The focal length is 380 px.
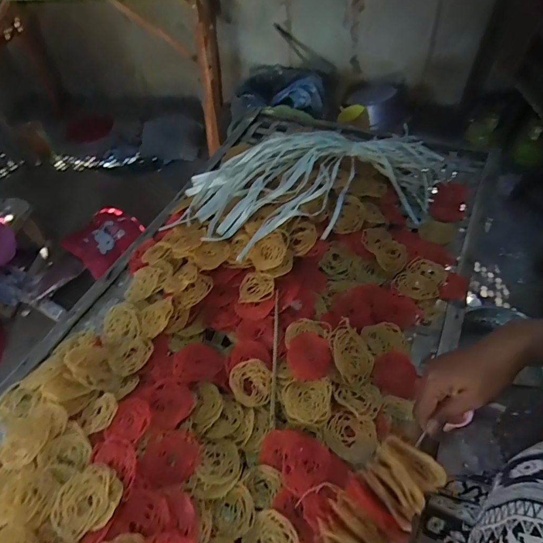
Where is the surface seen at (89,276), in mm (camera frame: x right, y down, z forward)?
(-880, 25, 1853)

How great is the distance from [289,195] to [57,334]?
44.6cm

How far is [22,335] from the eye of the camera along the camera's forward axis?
1725 millimetres

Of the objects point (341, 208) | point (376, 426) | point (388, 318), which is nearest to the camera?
point (376, 426)

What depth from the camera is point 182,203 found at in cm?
78.3

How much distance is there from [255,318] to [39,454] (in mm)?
322

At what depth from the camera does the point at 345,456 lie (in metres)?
0.461

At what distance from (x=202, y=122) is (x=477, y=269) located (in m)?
1.970

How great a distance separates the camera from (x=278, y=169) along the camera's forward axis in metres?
0.699

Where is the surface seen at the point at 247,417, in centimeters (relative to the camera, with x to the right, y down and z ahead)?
(-3.2, 19.1, 49.1)

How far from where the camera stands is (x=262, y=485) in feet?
1.500

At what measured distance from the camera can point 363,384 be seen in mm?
513

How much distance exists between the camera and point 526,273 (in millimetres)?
1706

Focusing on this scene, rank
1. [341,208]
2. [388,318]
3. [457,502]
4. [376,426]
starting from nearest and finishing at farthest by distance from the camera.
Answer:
[457,502] < [376,426] < [388,318] < [341,208]

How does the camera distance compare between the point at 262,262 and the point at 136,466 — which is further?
the point at 262,262

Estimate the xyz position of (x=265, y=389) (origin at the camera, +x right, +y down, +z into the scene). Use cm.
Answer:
(-0.8, 15.9, 51.0)

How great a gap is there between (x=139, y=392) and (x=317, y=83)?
2.482 metres

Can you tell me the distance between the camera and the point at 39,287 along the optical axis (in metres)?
1.679

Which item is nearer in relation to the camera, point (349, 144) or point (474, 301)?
point (349, 144)

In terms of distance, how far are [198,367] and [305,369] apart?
0.495 ft

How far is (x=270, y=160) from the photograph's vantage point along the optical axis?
0.697 m

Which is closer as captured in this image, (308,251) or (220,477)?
(220,477)

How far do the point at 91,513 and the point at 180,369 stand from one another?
188 millimetres
